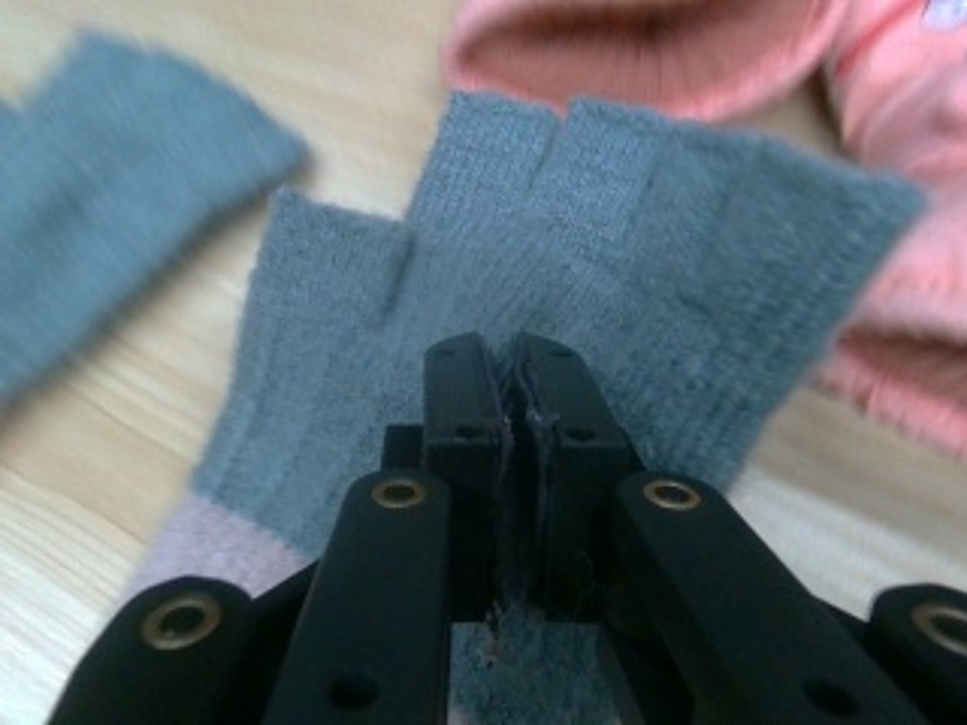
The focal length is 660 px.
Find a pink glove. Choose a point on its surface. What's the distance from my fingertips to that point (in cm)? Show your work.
Where the fingertips would meet: pixel (482, 400), depth: about 11.2 cm
Pink glove: pixel (696, 58), depth: about 16.9 cm
Ahead = object depth - fingertip depth = 16.9 - 11.2 = 5.7 cm
Right of the fingertips: about 6.0 cm
Down from the fingertips: about -8.5 cm
Total distance = sqrt(ahead^2 + right^2 + down^2) = sqrt(5.7^2 + 6.0^2 + (-8.5)^2) = 11.9 cm
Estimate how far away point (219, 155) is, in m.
0.179
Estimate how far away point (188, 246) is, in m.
0.176
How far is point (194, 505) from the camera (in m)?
0.141
